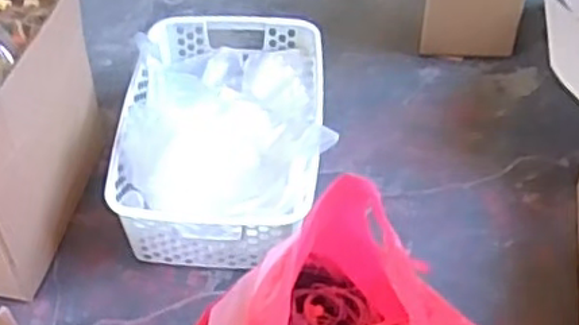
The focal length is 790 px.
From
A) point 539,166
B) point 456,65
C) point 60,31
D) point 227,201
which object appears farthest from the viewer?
point 456,65

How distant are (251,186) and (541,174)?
31.3 cm

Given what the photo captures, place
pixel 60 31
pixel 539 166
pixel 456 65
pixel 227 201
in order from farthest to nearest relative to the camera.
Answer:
pixel 456 65
pixel 539 166
pixel 227 201
pixel 60 31

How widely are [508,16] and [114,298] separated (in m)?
0.55

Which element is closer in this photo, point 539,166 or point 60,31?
point 60,31

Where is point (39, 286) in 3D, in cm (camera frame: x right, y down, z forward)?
(-24.2, 12.0, 74.8)

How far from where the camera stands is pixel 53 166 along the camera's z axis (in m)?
0.75

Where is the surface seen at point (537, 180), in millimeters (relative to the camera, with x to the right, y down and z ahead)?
(262, 20, 864)

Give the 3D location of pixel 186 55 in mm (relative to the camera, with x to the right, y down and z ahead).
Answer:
(-120, -123, 922)

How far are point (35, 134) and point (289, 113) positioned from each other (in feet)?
0.88

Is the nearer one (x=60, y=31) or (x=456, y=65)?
(x=60, y=31)

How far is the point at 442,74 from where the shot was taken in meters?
0.98

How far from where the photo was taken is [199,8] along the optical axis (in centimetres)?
108.5

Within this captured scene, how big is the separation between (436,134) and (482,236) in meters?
0.15

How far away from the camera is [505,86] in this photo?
3.175 feet

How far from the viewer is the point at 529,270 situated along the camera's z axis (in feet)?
2.51

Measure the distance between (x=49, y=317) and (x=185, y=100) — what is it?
273mm

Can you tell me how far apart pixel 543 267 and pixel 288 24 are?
0.38 metres

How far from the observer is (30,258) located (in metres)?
0.73

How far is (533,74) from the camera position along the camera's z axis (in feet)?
3.21

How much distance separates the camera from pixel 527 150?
2.943 ft

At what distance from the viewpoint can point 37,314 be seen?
2.387 feet
